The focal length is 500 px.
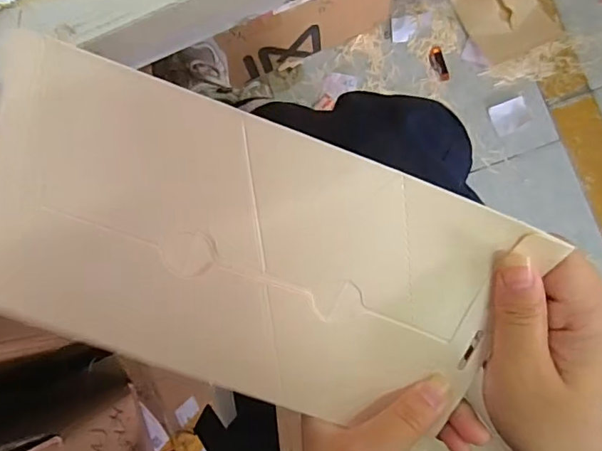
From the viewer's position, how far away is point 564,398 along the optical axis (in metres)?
0.217

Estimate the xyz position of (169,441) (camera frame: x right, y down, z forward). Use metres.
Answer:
(-0.195, 0.316, 0.696)

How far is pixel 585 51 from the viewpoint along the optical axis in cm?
95.9

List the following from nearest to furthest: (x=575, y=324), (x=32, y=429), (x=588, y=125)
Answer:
(x=575, y=324), (x=32, y=429), (x=588, y=125)

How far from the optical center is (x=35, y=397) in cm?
64.5

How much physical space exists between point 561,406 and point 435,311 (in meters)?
0.061

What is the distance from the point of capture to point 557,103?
0.961 meters

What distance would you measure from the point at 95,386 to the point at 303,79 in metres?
0.669

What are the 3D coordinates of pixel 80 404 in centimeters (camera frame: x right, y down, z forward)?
(-33.3, 27.0, 70.4)

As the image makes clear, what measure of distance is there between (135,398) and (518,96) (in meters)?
0.833

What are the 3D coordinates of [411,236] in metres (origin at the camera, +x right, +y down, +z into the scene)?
(0.046, 0.005, 0.221)

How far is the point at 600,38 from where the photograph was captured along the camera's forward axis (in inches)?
37.84

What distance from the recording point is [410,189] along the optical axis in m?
0.214

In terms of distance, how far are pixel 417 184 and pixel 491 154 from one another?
0.817 m

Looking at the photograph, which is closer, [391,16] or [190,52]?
[190,52]

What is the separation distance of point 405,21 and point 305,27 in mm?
224

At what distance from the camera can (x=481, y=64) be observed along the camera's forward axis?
969 mm

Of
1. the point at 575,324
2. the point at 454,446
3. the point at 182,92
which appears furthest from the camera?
the point at 454,446

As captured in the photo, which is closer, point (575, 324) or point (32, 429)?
point (575, 324)

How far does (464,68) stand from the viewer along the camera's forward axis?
0.970 metres

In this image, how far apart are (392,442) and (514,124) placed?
2.736 ft

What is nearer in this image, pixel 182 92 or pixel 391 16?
pixel 182 92

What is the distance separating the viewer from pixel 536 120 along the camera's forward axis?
94.5cm
